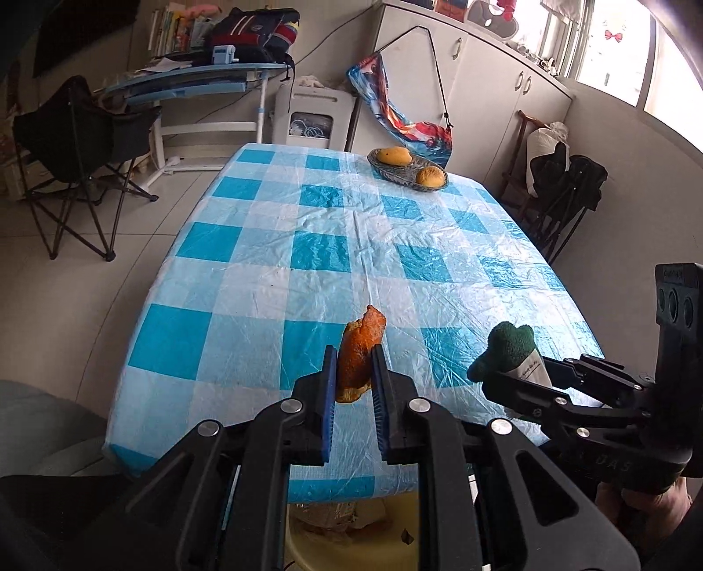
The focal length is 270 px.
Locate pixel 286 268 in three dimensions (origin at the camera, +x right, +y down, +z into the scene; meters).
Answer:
(-0.055, -0.015, 0.232)

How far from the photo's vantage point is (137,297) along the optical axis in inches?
25.43

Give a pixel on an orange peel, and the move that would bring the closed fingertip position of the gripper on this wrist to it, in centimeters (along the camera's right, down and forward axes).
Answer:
(359,351), offset (0.5, -0.5, -1.2)

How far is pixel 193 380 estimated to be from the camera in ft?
0.47

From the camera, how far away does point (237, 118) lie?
114.2cm

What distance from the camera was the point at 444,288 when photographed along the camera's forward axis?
257mm

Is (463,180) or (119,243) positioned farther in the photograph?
(119,243)

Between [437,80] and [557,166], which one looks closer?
[557,166]

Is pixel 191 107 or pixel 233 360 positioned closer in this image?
pixel 233 360

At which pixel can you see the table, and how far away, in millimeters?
(273,246), 249 millimeters

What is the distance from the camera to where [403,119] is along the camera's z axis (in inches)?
42.11

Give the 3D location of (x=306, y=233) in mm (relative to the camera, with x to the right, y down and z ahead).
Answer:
(-44, -53, 273)

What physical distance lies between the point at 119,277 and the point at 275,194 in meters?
0.77

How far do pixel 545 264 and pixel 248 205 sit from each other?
43.0 centimetres

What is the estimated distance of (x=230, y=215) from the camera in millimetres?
271

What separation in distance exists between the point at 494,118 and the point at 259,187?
1377mm

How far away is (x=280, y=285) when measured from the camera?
217 millimetres

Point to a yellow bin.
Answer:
[352, 527]

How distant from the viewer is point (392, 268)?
0.26 m

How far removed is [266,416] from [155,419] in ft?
0.36
